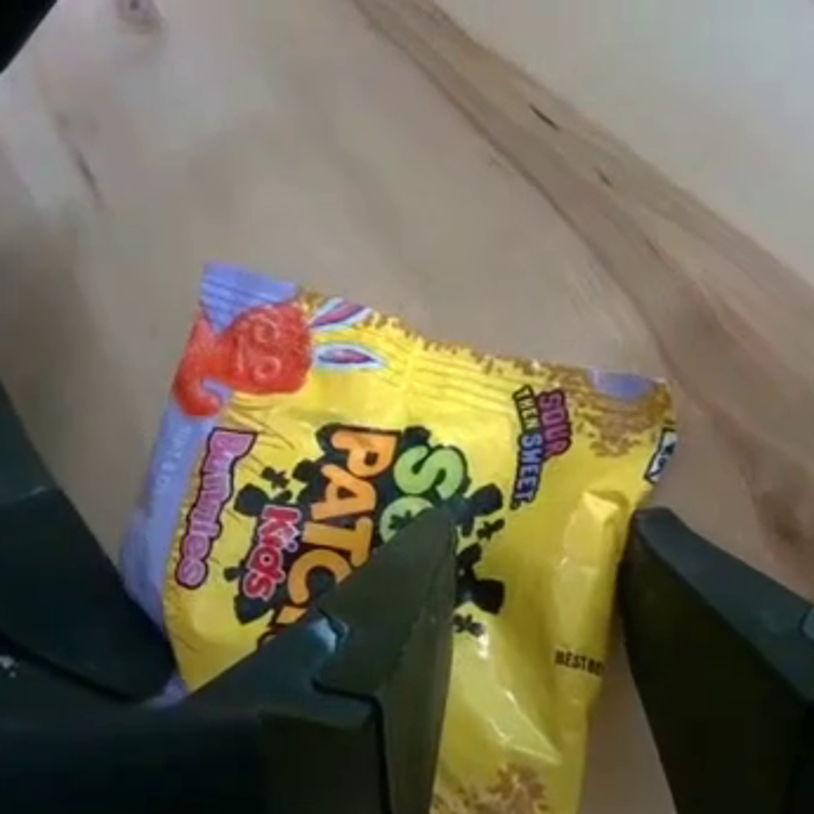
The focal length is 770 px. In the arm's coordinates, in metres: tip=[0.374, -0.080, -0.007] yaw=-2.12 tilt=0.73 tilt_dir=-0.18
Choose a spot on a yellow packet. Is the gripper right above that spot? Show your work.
Yellow packet: at (536, 548)
Spot straight below the gripper: (553, 551)
Error right in the picture: about -0.001 m
Error up in the picture: about 0.000 m
Picture right, in the arm's axes = (cos(yaw), sin(yaw)) = (cos(-2.12), sin(-2.12)) = (-0.522, -0.853)
Picture up, in the arm's axes = (-sin(yaw), cos(yaw)) = (0.853, -0.522)
Move = error right * picture right + error up * picture up = -0.001 * (-0.522, -0.853) + 0.000 * (0.853, -0.522) = (0.001, 0.001) m
Target = tip + move = (0.374, -0.080) + (0.001, 0.001) = (0.375, -0.079) m
Distance to move = sqrt(0.001^2 + 0.001^2) = 0.001 m
Lined up (within 0.02 m)? 0.001 < 0.02, so yes
